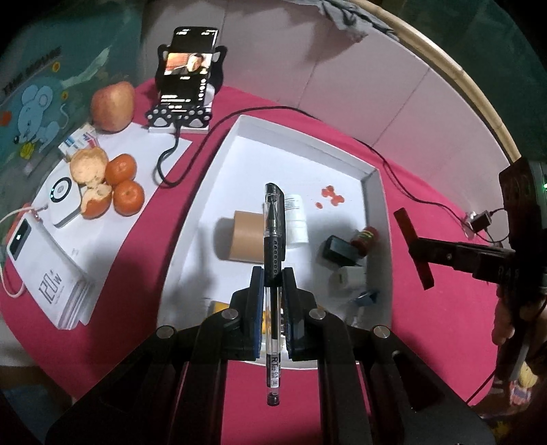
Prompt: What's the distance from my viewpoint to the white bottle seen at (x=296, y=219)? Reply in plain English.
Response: Roughly 0.237 metres from the viewpoint.

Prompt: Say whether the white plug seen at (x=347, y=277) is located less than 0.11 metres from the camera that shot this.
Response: nope

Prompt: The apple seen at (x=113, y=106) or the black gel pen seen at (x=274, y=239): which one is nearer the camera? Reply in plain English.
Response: Going with the black gel pen.

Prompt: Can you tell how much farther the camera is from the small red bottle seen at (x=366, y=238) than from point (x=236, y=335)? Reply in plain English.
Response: 0.195 metres behind.

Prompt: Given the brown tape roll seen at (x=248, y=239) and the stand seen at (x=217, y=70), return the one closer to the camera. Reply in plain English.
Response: The brown tape roll is closer to the camera.

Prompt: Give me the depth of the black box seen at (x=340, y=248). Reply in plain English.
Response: The camera is 0.253 metres from the black box seen at (x=340, y=248).

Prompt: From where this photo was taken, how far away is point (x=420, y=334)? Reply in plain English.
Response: It's 0.251 metres away.

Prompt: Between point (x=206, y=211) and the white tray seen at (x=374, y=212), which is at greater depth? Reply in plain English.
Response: I'd go with the white tray seen at (x=374, y=212).

